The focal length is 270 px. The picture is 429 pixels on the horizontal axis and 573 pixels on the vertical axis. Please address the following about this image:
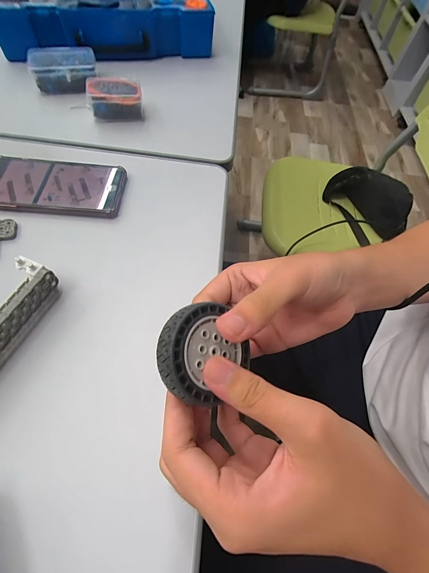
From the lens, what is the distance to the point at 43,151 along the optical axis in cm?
36.5

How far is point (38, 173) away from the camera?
325 mm

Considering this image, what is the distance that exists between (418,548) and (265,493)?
0.249 ft

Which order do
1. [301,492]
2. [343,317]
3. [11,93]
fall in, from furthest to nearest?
1. [11,93]
2. [343,317]
3. [301,492]

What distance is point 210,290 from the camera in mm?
216

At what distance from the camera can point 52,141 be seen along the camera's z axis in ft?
1.203

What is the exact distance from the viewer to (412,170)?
4.281ft

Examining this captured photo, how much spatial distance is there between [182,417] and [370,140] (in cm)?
175.7

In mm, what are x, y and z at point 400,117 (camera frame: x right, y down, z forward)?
(998, -905, 1461)

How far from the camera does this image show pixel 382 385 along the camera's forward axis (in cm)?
33.1

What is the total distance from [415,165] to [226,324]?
1.592 meters

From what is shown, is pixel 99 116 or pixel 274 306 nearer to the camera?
pixel 274 306

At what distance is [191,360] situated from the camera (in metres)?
0.156

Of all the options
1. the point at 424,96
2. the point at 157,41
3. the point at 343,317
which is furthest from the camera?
the point at 424,96

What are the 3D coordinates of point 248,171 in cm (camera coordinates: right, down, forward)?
(16.3, -55.5, 131.7)

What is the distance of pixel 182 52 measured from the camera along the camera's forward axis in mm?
564

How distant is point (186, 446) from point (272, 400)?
5.6 centimetres

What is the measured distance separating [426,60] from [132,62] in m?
1.523

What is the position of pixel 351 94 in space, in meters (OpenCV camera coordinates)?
(0.834, -1.168, 1.662)

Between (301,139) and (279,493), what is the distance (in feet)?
5.216

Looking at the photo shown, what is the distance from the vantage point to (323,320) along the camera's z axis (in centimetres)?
22.2

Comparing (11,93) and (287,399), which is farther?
(11,93)

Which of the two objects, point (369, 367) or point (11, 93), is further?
point (11, 93)
